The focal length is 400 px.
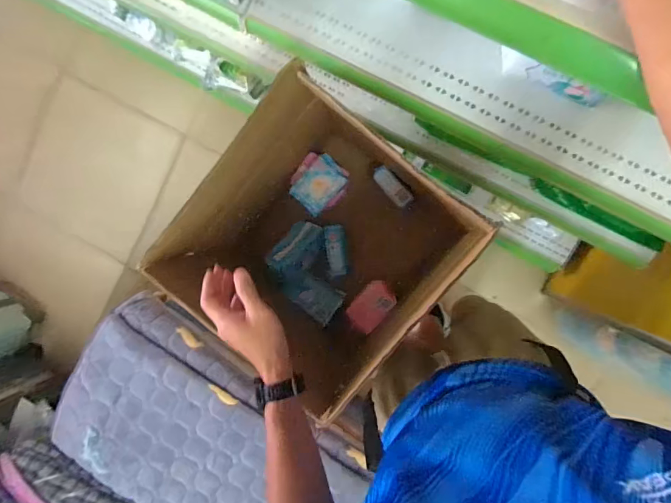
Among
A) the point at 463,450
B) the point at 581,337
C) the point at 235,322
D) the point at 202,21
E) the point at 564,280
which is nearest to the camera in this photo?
the point at 463,450

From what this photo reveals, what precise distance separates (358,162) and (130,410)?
2.991ft

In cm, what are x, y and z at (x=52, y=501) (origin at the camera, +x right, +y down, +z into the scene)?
(-79.6, 70.3, 112.4)

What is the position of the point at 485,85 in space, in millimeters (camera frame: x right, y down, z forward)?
(225, -250, 601)

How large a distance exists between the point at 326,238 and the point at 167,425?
658mm

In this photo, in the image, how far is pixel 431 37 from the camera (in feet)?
1.991

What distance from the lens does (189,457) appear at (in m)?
1.064

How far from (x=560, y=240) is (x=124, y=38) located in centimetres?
169.1

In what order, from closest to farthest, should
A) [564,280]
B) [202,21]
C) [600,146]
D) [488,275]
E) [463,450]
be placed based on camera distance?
[463,450]
[600,146]
[202,21]
[564,280]
[488,275]

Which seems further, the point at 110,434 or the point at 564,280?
the point at 564,280

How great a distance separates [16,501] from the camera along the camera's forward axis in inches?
43.82

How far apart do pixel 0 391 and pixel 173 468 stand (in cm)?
92.5

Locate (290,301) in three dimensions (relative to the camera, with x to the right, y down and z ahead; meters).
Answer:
(-0.111, 0.124, 0.992)

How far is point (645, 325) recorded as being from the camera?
889 millimetres

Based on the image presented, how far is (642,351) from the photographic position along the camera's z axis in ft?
2.917

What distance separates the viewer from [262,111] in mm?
616

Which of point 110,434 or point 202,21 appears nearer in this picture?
point 202,21

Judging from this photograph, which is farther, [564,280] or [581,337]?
[564,280]

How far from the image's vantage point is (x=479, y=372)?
0.560 m

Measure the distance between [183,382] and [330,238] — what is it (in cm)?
55.3

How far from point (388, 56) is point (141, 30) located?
3.867ft

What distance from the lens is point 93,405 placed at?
43.74 inches

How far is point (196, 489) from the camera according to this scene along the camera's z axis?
3.551ft
